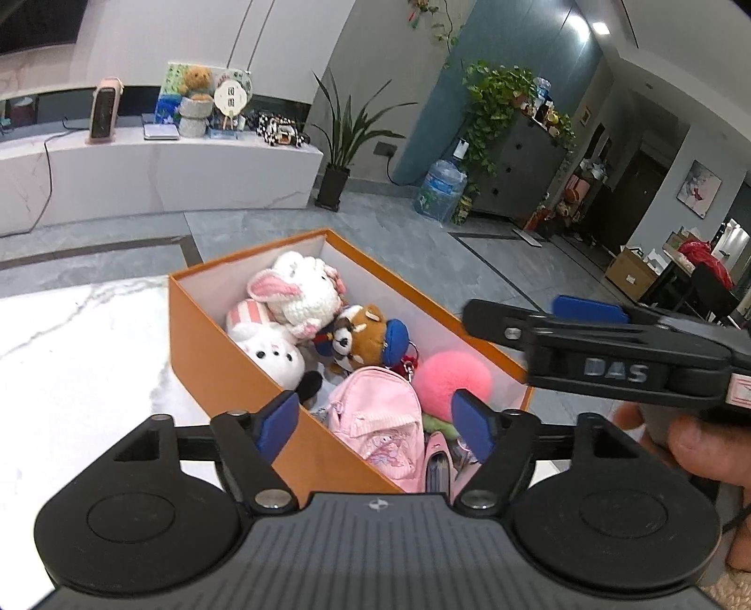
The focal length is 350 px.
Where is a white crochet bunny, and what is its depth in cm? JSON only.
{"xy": [301, 289], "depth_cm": 29.3}
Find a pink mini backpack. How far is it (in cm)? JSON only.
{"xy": [374, 407], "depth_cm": 29.2}
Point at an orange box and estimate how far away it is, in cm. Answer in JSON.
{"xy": [223, 380], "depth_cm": 24.8}
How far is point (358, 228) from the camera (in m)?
1.749
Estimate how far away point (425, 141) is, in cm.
217.2
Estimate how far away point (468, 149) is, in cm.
219.7
